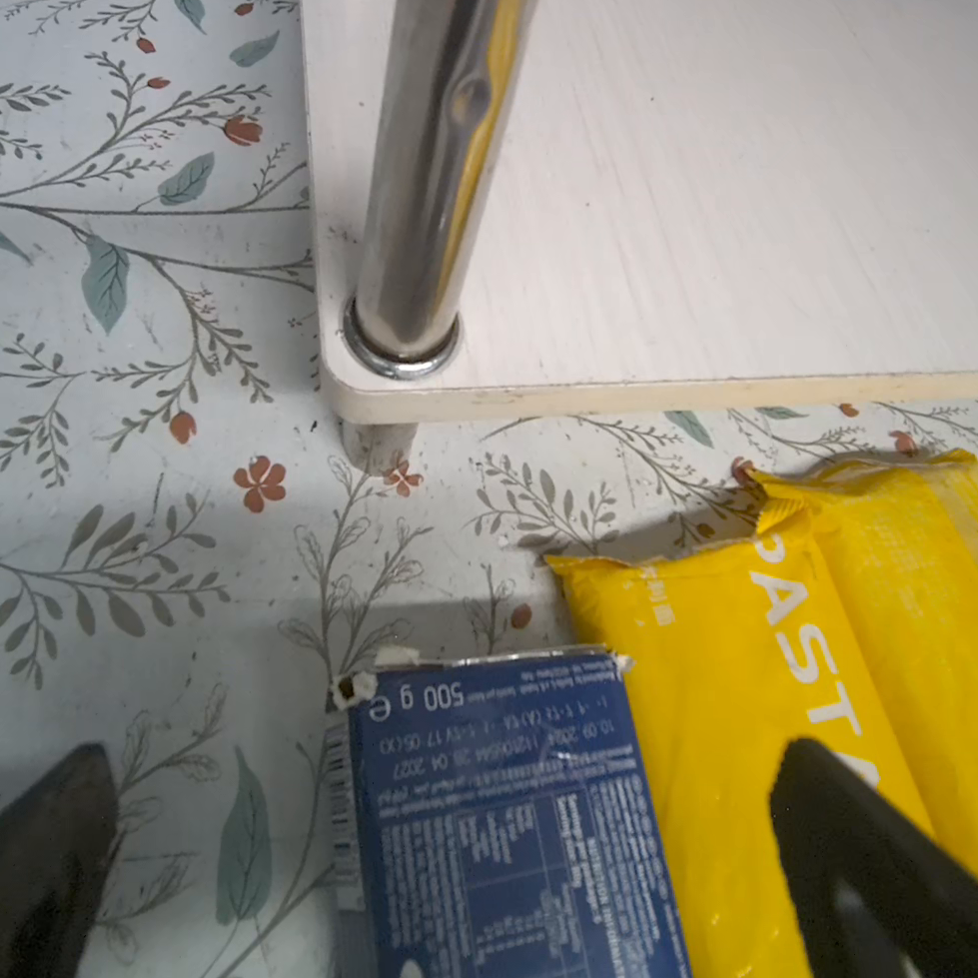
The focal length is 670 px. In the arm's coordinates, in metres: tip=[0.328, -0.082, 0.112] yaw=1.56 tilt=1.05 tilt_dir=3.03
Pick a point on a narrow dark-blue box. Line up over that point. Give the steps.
Narrow dark-blue box: pixel (499, 850)
Where the gripper would land: (390, 802)
Gap right in the image ≈ 0.024 m
Gap up in the image ≈ -0.009 m
Image right, in the arm's axes = (cos(yaw), sin(yaw)) = (cos(1.56), sin(1.56)) = (0.011, 1.000)
Image up, in the arm's axes = (-sin(yaw), cos(yaw)) = (-1.000, 0.011)
Move = gap right × image right + gap up × image up = 0.024 × (0.011, 1.000) + (-0.009) × (-1.000, 0.011) = (0.009, 0.024) m
New position = tip + move = (0.328, -0.082) + (0.009, 0.024) = (0.337, -0.058) m
Distance to move = √(0.009² + 0.024²) = 0.026 m
Lined up before moving (within 0.02 m)? 0.026 ≥ 0.02, so no
